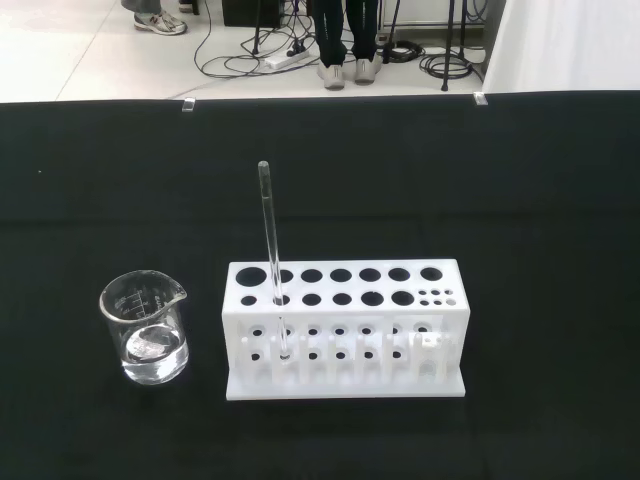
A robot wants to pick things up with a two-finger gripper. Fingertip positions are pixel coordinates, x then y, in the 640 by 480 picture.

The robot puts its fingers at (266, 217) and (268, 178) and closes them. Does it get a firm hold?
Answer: No

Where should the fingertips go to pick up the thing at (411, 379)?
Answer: [[233, 189], [300, 190]]

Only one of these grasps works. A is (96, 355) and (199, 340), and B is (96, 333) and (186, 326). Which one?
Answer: B

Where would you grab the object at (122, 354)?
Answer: [[97, 328], [195, 300]]

